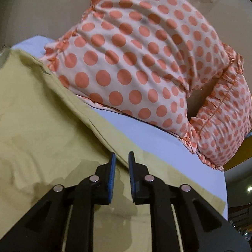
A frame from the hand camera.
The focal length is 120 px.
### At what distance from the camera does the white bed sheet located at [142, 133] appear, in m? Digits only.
0.252

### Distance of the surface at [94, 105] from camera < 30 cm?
Yes

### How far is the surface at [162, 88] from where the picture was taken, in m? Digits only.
0.248

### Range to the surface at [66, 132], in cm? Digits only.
15.4

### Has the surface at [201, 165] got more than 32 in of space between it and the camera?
No

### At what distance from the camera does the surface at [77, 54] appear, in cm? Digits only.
17.6

